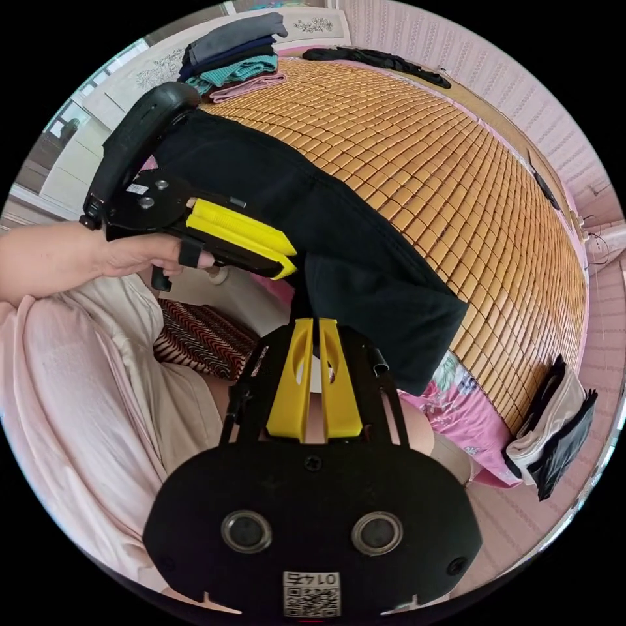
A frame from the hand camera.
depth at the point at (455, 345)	8.2in
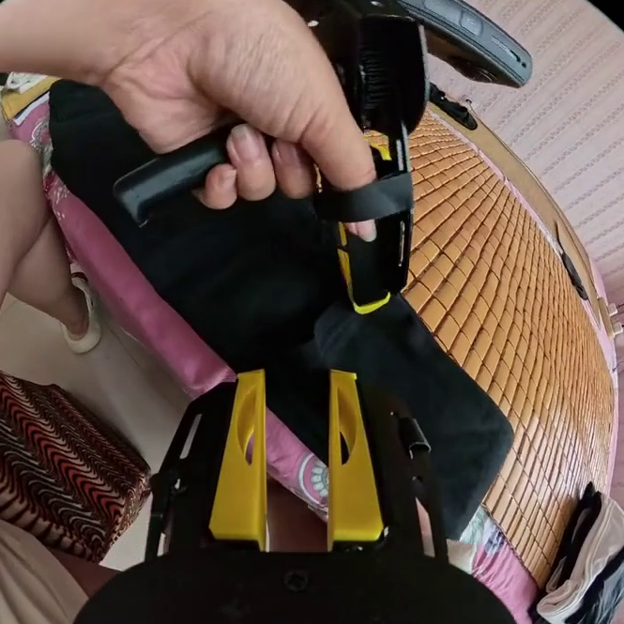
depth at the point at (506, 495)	7.7in
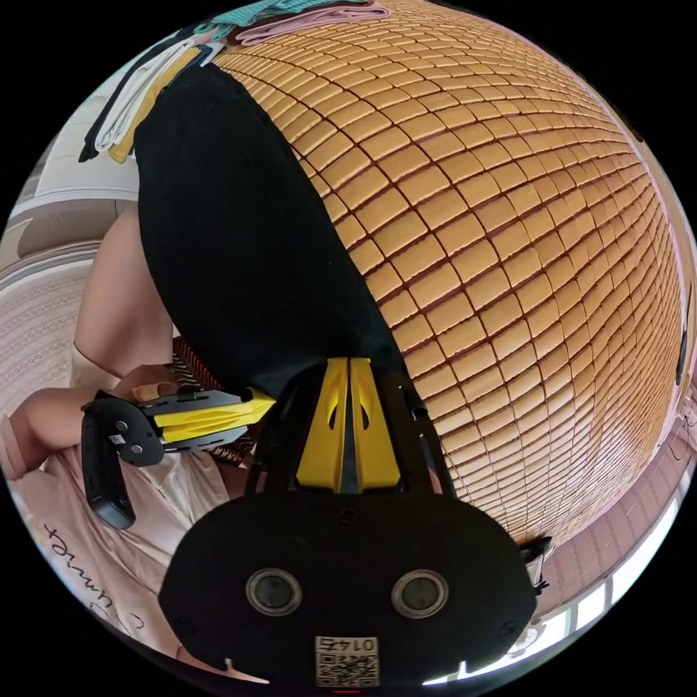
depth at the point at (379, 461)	2.5in
